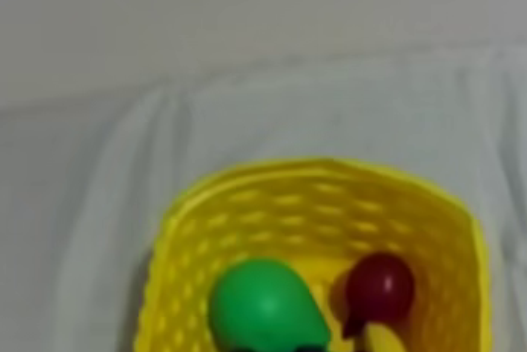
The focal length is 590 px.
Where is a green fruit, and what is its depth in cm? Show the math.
Position in the image: (265, 317)
Endpoints: (210, 327), (310, 296)
Size in pixels = sqrt((310 - 210)^2 + (327 - 296)^2) = 105 px
True size: about 7.0 cm
Distance = focal length * true size / size in pixels = 590 * 7.0 / 105 = 39.3 cm
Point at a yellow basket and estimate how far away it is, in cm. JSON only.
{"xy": [311, 212], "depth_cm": 40.4}
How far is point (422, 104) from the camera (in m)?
0.510
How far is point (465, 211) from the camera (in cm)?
34.1
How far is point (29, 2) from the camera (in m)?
0.462
